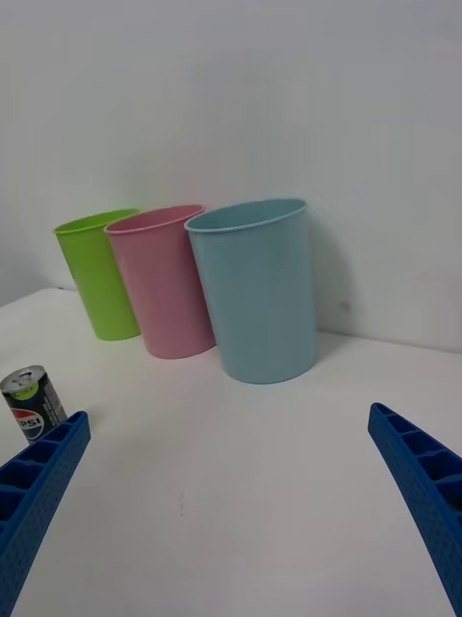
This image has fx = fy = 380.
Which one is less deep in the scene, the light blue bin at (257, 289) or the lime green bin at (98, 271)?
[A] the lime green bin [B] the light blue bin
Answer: B
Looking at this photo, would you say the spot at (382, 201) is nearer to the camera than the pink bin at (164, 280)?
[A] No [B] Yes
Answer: B
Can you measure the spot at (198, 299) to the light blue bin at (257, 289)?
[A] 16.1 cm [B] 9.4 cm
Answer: A
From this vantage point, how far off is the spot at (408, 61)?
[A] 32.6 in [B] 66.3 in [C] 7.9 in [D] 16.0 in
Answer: D
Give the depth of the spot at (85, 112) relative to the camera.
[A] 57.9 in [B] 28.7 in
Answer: B
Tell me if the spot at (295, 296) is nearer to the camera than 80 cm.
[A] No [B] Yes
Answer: B
